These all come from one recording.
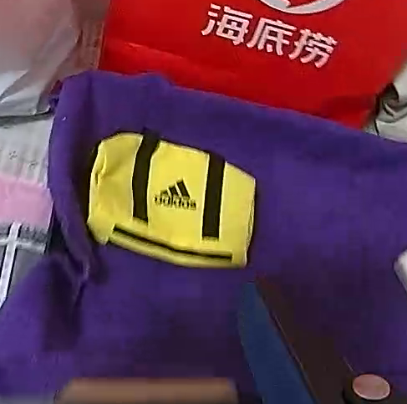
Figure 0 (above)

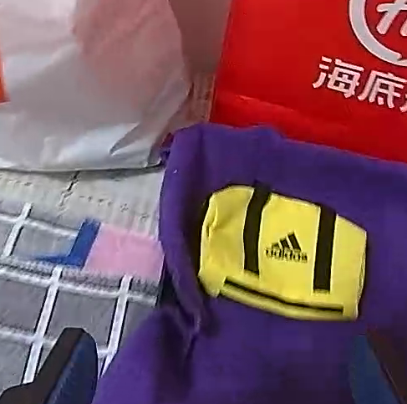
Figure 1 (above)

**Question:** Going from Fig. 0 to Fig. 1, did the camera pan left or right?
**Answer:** left

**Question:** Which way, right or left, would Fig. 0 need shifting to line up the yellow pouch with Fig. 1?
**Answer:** right

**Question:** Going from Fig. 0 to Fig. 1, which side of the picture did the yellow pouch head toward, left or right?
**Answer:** right

